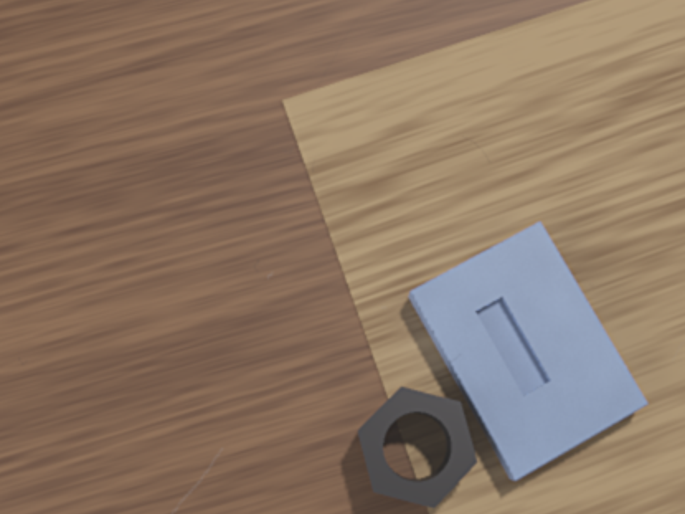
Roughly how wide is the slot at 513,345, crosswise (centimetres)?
about 1.2 cm
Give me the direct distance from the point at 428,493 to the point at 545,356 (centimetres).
about 6.7 cm
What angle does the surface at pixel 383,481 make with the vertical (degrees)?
about 90°
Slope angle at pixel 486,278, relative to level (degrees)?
about 0°
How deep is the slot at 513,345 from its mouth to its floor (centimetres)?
about 0.4 cm
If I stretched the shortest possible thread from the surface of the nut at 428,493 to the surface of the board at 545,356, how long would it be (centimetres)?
about 0.4 cm
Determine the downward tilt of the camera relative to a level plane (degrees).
about 78°
